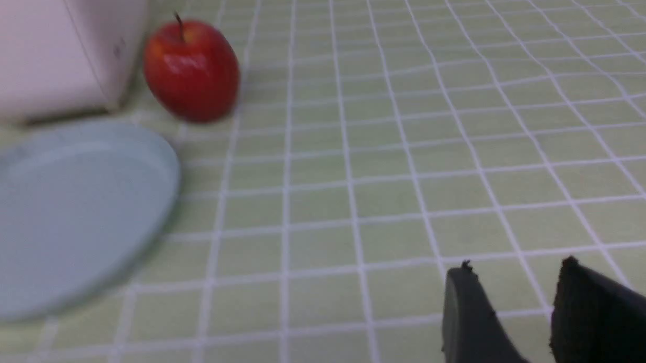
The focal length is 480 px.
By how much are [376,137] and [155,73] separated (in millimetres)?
188

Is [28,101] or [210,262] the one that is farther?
[28,101]

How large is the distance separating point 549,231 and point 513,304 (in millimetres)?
62

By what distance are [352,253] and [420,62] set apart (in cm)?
25.3

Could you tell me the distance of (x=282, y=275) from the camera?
289 mm

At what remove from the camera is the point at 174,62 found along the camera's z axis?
38.6cm

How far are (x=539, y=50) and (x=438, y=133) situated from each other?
0.173 metres

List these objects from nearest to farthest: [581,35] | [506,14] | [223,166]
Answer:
[223,166], [581,35], [506,14]

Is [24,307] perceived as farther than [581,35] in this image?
No

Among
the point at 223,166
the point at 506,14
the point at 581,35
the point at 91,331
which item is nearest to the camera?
the point at 91,331

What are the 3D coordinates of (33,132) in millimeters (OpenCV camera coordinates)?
(-267, -46, 446)

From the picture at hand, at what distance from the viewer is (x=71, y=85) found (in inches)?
16.32

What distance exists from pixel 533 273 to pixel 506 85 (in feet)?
0.701

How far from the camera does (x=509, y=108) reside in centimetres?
39.4

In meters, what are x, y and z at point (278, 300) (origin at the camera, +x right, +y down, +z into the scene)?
(-0.026, 0.069, 0.275)

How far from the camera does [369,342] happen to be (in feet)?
0.810

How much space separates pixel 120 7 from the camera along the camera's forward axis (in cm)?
46.0

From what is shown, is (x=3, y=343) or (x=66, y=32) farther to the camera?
(x=66, y=32)

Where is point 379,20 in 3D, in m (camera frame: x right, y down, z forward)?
(0.066, -0.190, 0.564)

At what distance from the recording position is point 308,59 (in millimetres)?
504

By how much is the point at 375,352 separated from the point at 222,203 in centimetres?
16.1

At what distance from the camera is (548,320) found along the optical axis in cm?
24.1

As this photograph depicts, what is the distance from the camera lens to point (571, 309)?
9.9 centimetres
